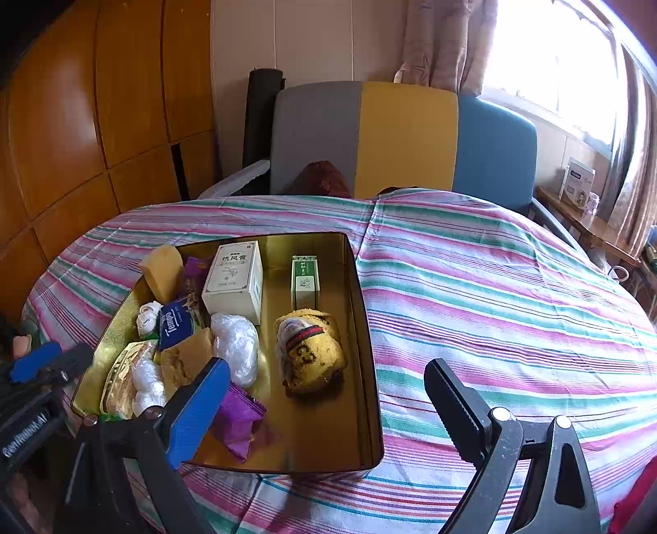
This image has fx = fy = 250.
the surface at (389, 88) distance to camera (inches) = 29
estimated depth of the striped bench seen at (513, 308) (inches) = 12
camera range to the surface at (411, 266) (inches) = 14
dist the striped bench seen at (513, 308) to the surface at (389, 88) (inches) = 36
